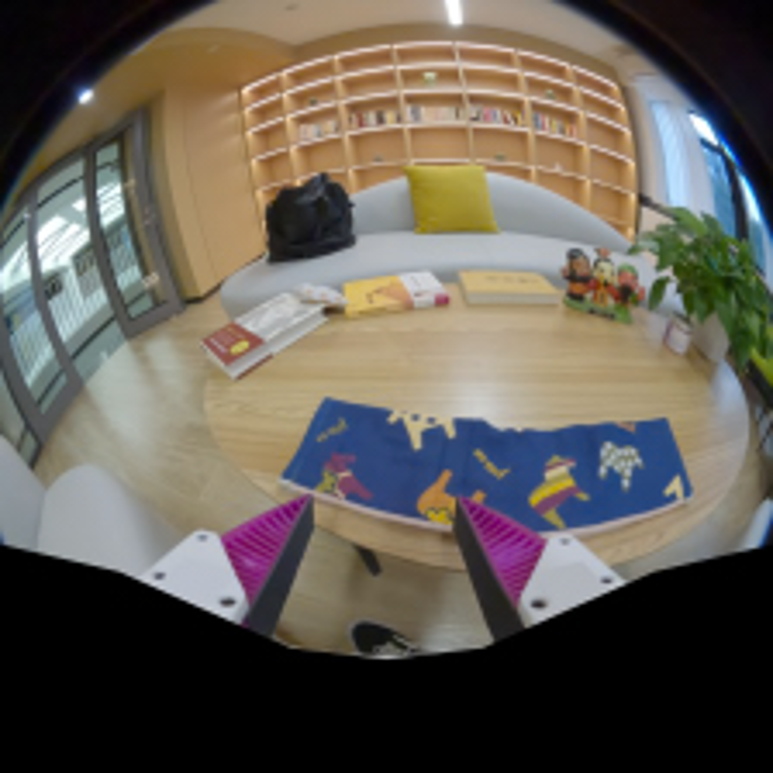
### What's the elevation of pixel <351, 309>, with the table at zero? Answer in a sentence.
Its height is 2.0 centimetres.

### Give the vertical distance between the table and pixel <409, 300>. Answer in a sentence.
Its height is 2.2 centimetres.

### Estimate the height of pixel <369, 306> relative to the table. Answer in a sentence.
It's 2.1 centimetres up.

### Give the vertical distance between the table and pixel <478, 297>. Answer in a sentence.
Its height is 1.6 centimetres.

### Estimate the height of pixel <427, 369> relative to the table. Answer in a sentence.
It's 0.0 centimetres up.

